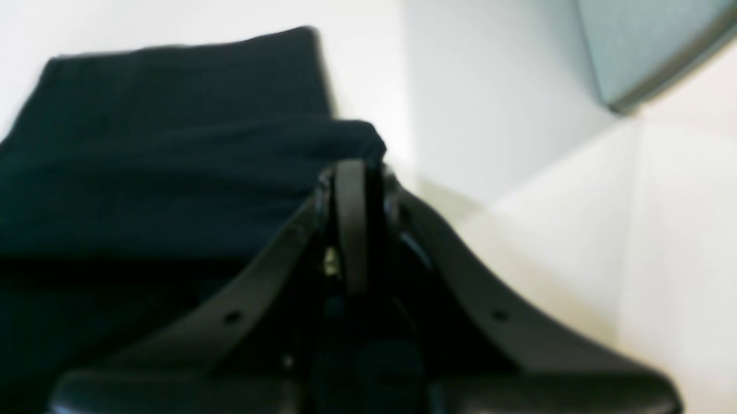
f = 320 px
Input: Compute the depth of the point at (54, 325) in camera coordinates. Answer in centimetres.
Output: 14.2
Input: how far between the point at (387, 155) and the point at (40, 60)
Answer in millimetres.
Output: 231
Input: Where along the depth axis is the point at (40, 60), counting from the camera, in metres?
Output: 0.198
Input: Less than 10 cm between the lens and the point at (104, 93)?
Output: No
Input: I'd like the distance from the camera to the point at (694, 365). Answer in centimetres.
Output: 17.1
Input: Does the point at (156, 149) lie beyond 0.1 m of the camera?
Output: Yes
